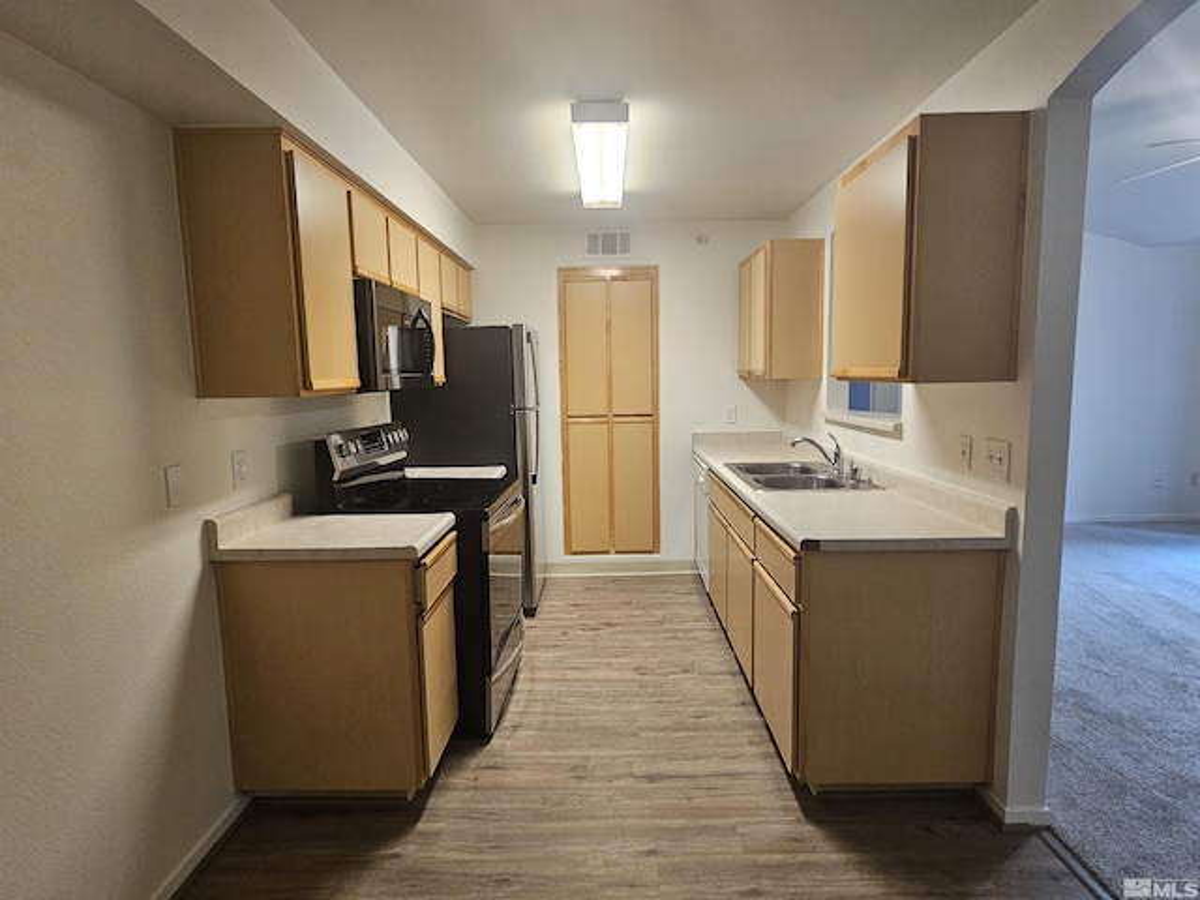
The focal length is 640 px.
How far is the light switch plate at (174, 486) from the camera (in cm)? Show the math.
Edges: (171, 464), (174, 508)
Real size ≈ 12.8 cm
Size in pixels = √((174 - 171)² + (508 - 464)²) = 44 px
Depth = focal length × real size / size in pixels = 640 × 12.8 / 44 = 186.2 cm
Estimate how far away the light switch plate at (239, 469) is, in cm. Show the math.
Edges: (238, 449), (240, 488)
Real size ≈ 13.3 cm
Size in pixels = √((240 - 238)² + (488 - 449)²) = 39 px
Depth = focal length × real size / size in pixels = 640 × 13.3 / 39 = 218.3 cm
